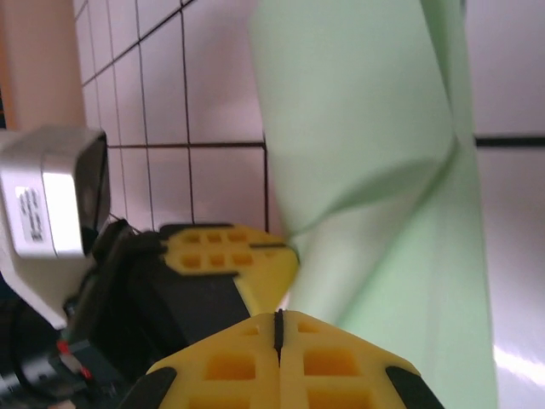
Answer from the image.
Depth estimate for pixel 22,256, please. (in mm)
Approx. 127 mm.
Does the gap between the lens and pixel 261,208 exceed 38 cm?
No.
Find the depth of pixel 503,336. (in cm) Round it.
Approx. 10 cm.
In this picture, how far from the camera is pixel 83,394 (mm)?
Approx. 134 mm.
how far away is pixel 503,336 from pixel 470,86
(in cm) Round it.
Approx. 8 cm.
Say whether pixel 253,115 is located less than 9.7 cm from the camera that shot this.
No.
